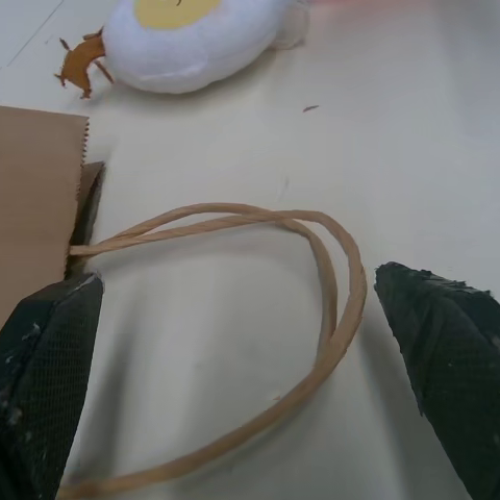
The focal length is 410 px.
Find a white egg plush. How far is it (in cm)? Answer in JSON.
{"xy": [166, 46], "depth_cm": 17.7}
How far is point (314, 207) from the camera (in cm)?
14.1
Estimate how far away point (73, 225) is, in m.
0.147
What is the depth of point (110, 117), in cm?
20.7
